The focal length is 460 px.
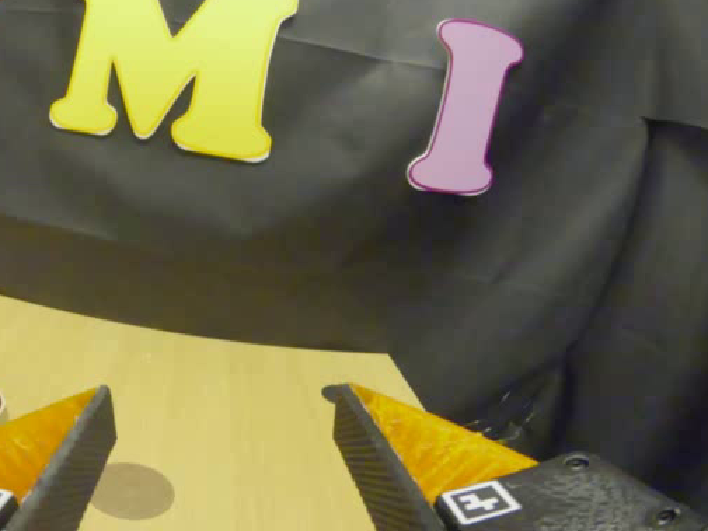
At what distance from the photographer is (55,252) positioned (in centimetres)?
63.0

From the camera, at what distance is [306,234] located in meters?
0.729

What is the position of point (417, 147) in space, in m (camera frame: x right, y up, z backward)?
(0.110, 0.212, -0.714)

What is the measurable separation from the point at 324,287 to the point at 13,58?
2.313ft

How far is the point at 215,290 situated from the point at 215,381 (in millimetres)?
180

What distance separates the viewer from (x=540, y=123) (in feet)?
2.469

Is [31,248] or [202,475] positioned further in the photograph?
[31,248]

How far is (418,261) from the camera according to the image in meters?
0.794

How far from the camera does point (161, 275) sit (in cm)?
69.6

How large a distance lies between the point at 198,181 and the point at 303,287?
0.270 meters

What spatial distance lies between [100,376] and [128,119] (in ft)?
1.491

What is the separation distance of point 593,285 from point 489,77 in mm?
529

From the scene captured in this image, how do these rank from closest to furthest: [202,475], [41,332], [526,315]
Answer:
[202,475] < [41,332] < [526,315]

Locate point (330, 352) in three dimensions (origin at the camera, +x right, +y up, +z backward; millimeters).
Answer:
(-38, -185, -836)

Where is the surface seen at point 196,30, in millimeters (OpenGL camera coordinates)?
(-228, 415, -579)

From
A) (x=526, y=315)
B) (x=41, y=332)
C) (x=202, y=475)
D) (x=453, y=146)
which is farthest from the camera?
(x=526, y=315)

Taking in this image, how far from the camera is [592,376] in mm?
829

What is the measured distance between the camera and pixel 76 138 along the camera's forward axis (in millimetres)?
583

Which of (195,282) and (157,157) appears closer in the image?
(157,157)

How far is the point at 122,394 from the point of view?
0.553 m

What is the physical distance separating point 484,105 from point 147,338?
2.382 ft

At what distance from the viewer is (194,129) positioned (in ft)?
2.072
